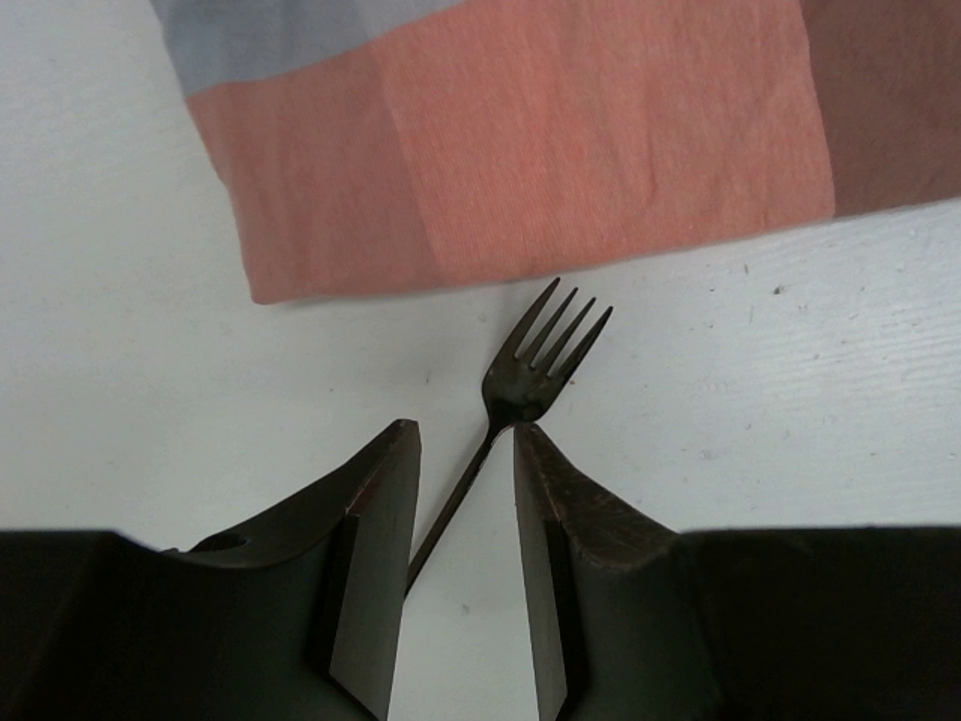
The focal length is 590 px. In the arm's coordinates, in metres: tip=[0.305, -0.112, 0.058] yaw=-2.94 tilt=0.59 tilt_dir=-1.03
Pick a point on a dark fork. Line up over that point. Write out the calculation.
Dark fork: at (518, 389)
Where the gripper would land: (496, 373)
Offset right in the image ≈ 0.007 m
Offset up in the image ≈ -0.005 m
Image right, in the arm's axes = (cos(yaw), sin(yaw)) = (cos(-2.94), sin(-2.94)) = (-0.980, -0.200)
Image up, in the arm's axes = (-sin(yaw), cos(yaw)) = (0.200, -0.980)
Move = offset right × image right + offset up × image up = 0.007 × (-0.980, -0.200) + (-0.005) × (0.200, -0.980) = (-0.008, 0.003) m
New position = tip + move = (0.305, -0.112) + (-0.008, 0.003) = (0.297, -0.109) m
Distance to move = √((-0.008)² + 0.003²) = 0.009 m
Lined up before the move (within 0.02 m)? 0.009 < 0.02, so yes
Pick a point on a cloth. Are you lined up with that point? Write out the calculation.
Cloth: at (401, 146)
Where the gripper would land: (496, 373)
Offset right in the image ≈ -0.026 m
Offset up in the image ≈ 0.070 m
Image right, in the arm's axes = (cos(yaw), sin(yaw)) = (cos(-2.94), sin(-2.94)) = (-0.980, -0.200)
Image up, in the arm's axes = (-sin(yaw), cos(yaw)) = (0.200, -0.980)
Move = offset right × image right + offset up × image up = -0.026 × (-0.980, -0.200) + 0.070 × (0.200, -0.980) = (0.039, -0.063) m
New position = tip + move = (0.305, -0.112) + (0.039, -0.063) = (0.344, -0.175) m
Distance to move = √(0.039² + (-0.063)²) = 0.074 m
Lined up (within 0.02 m)? 0.074 ≥ 0.02, so no
